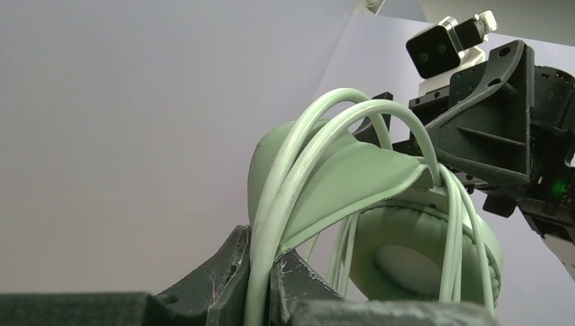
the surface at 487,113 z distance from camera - 0.23 metres.
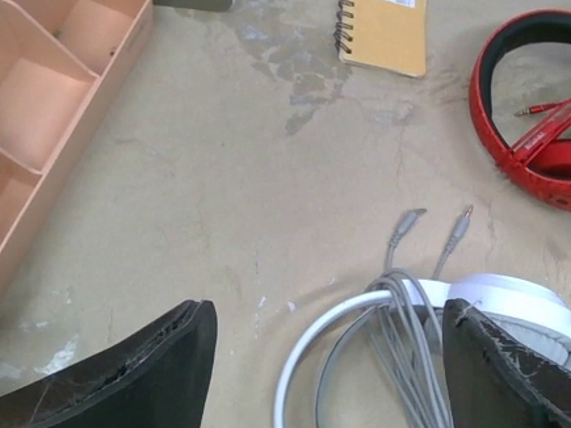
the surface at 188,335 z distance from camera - 0.12 metres.
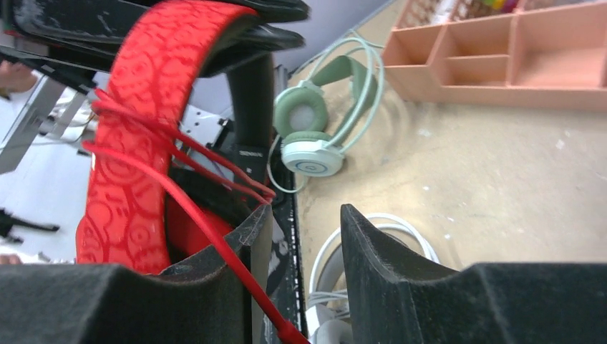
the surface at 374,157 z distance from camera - 0.50 metres.
